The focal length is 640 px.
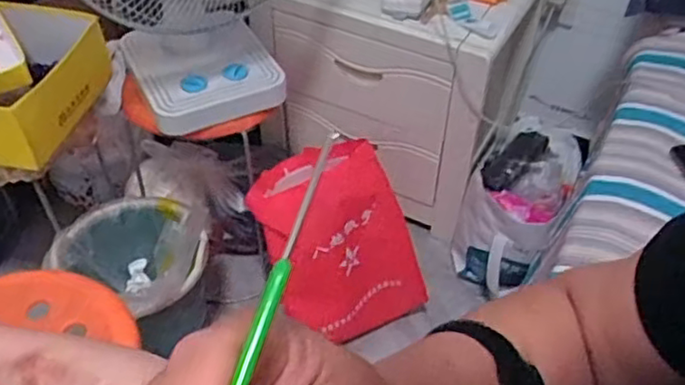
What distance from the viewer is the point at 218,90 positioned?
104.4cm

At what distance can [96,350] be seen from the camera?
0.62 meters

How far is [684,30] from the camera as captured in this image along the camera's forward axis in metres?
1.19

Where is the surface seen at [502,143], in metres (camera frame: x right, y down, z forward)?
(0.352, -0.108, 1.390)

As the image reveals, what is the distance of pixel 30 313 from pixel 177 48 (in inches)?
20.75

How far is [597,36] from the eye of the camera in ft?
5.36

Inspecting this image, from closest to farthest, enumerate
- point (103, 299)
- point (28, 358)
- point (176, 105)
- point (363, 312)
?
point (28, 358) → point (103, 299) → point (176, 105) → point (363, 312)

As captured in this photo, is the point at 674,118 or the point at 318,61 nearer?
the point at 674,118

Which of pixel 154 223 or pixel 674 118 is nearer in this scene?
pixel 674 118

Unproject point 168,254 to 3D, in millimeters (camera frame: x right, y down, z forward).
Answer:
(-285, 101, 1068)

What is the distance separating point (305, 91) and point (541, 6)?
625 mm

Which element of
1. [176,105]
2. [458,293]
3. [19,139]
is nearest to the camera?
[19,139]

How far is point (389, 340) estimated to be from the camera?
4.202 ft

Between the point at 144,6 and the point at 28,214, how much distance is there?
711 mm

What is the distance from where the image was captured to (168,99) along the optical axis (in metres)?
1.03

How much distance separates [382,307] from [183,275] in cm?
38.1

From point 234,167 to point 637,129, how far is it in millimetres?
782

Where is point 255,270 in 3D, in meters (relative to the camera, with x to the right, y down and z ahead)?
(-0.188, 0.169, 1.408)

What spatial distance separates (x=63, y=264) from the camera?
1068 mm

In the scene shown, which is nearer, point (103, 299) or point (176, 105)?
point (103, 299)

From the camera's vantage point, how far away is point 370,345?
1.28 m

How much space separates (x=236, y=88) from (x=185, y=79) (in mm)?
84

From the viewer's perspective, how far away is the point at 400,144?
4.381ft
